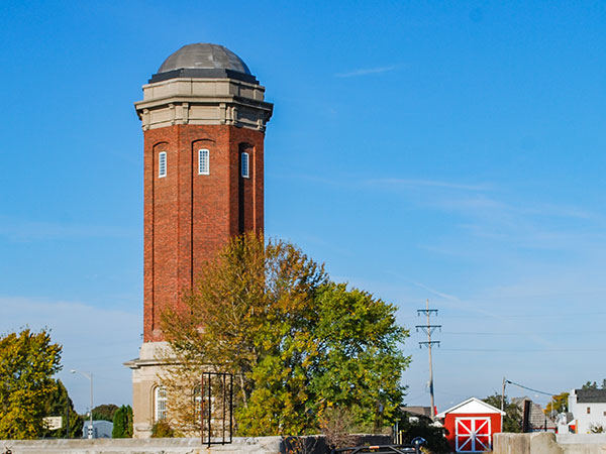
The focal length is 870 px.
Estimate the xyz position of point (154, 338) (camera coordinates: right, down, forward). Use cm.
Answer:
(-867, 649, 5059)

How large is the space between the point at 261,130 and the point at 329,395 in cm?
1956

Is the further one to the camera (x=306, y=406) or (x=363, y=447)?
(x=306, y=406)

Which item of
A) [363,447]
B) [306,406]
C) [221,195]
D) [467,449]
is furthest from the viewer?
[467,449]

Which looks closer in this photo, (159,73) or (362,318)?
(362,318)

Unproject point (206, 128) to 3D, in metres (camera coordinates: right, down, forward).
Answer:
(-5.67, -5.79, 51.16)

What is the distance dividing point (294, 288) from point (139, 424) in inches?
553

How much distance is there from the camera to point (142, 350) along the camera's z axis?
1994 inches

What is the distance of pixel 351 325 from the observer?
41.9m

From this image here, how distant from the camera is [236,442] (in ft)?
54.9

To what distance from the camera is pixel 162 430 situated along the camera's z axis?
44.5 metres

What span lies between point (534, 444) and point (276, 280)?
28.5 metres

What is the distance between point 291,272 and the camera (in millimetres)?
42719

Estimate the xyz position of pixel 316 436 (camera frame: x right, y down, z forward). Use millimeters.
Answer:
(298, 4582, 19016)

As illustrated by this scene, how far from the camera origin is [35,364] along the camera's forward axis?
4388 cm

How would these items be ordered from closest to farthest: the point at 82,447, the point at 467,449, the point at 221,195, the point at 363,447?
the point at 363,447 → the point at 82,447 → the point at 221,195 → the point at 467,449

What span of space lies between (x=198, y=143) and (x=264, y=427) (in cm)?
1982

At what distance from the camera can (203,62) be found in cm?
5247

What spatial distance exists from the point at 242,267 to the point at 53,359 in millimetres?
10952

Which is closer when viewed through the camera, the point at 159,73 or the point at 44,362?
the point at 44,362

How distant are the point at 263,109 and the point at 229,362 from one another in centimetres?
1814

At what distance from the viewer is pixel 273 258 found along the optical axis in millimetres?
43000

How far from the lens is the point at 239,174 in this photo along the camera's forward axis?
52.0m
